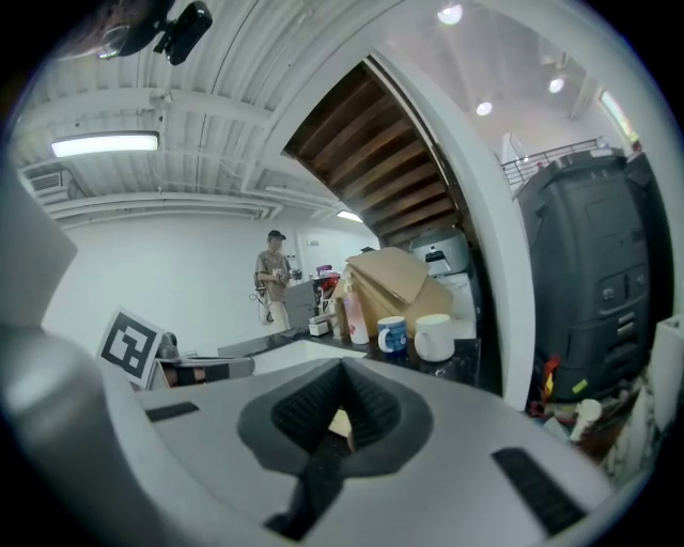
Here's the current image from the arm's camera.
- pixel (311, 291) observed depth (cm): 107
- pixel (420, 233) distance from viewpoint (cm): 226
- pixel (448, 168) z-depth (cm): 175
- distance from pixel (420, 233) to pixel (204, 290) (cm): 323
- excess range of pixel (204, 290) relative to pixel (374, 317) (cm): 126
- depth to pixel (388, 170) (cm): 159
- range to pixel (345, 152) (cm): 156
